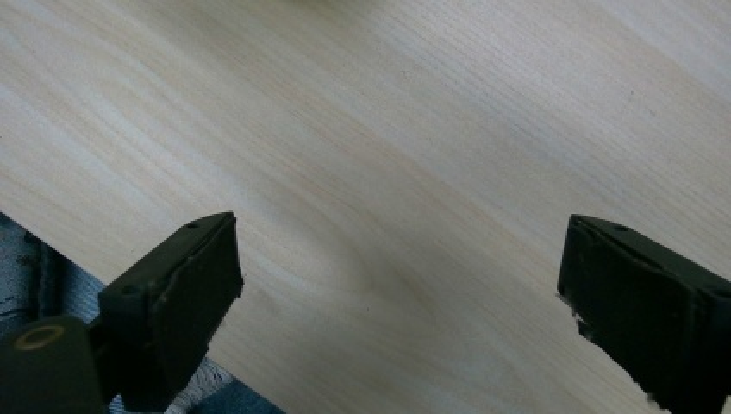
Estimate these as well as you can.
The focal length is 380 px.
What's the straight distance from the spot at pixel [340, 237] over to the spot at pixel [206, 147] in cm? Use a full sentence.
Going straight from the spot at pixel [340, 237] to the spot at pixel [206, 147] covers 6 centimetres.
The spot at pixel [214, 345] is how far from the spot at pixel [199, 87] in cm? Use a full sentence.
The spot at pixel [199, 87] and the spot at pixel [214, 345] sit about 10 centimetres from each other.
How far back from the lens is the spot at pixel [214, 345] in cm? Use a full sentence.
The spot at pixel [214, 345] lies at roughly 15 centimetres from the camera.
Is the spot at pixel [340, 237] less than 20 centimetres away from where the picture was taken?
yes
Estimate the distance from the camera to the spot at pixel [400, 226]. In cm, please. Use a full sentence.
The spot at pixel [400, 226] lies at roughly 14 centimetres from the camera.
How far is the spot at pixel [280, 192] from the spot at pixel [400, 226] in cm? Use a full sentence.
The straight-line distance between the spot at pixel [280, 192] and the spot at pixel [400, 226] is 5 centimetres.
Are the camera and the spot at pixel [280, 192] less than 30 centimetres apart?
yes
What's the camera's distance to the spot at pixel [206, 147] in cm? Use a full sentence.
From where the picture was taken, the spot at pixel [206, 147] is about 14 centimetres away.
